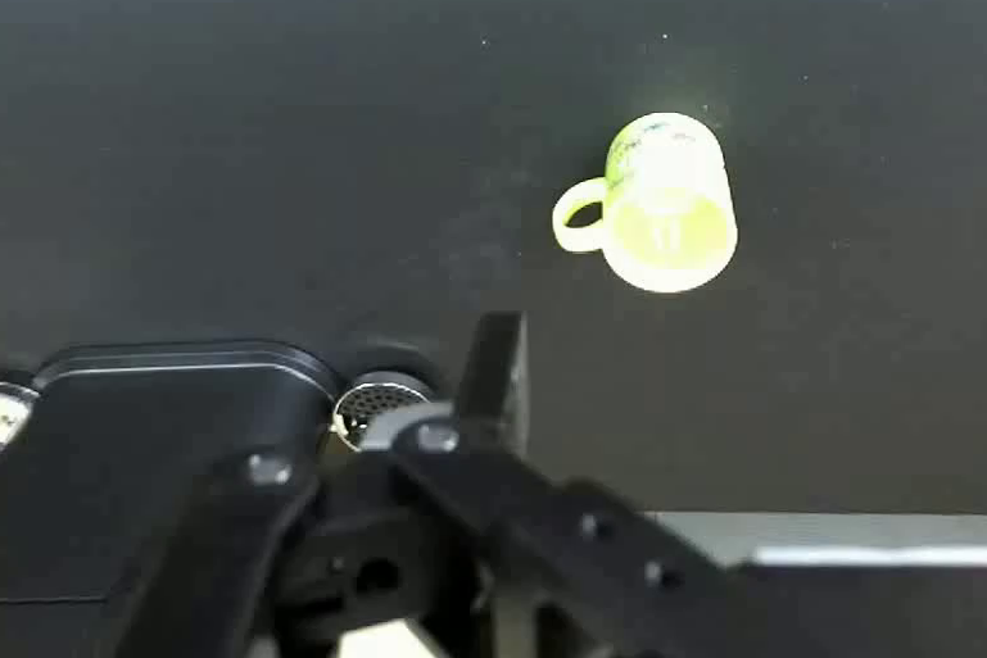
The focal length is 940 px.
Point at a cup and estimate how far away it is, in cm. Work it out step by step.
Pixel: (662, 234)
Edges: (610, 267), (719, 147)
Size in pixels = sqrt((719 - 610)**2 + (267 - 147)**2) = 162 px
Actual size ~ 11.2 cm
Depth = focal length * actual size / size in pixels = 940 * 11.2 / 162 = 65.0 cm
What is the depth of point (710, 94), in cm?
65.4
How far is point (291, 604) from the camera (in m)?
0.098
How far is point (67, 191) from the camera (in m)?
0.709
